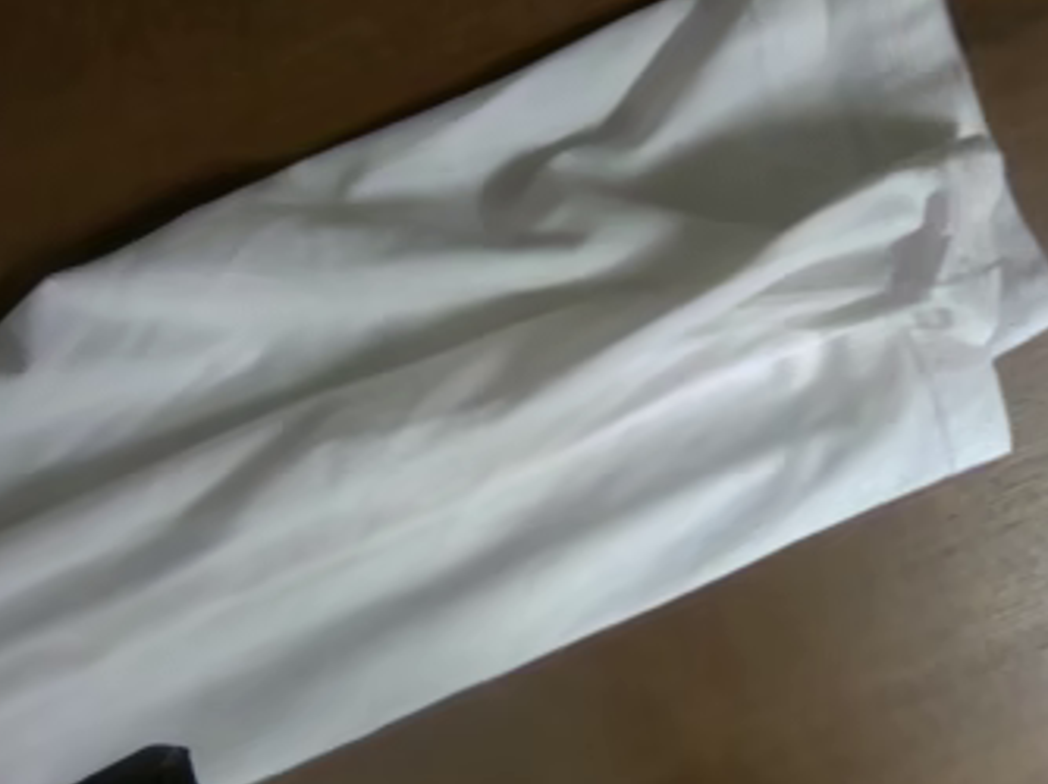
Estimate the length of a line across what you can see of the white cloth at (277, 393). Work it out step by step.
Physical size ≈ 15.9 cm
Endpoints: (197, 212), (415, 706)
Size in pixels = √((415 - 197)² + (706 - 212)²) = 540 px
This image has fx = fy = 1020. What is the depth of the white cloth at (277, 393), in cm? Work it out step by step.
Distance = focal length · physical size / size in pixels = 1020 · 15.9 / 540 = 30.0 cm
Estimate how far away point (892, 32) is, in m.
0.282
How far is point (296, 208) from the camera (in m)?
0.278
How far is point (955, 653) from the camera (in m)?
0.343
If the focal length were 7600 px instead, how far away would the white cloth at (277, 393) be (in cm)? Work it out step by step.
Distance = focal length · physical size / size in pixels = 7600 · 15.9 / 540 = 223.8 cm
